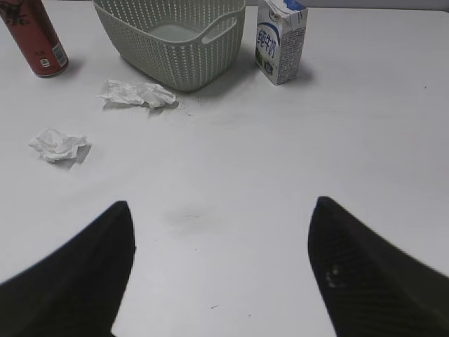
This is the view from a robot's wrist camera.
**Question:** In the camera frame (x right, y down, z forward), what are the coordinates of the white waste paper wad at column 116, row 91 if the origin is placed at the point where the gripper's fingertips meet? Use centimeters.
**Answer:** [-15.0, -11.3, 35.4]

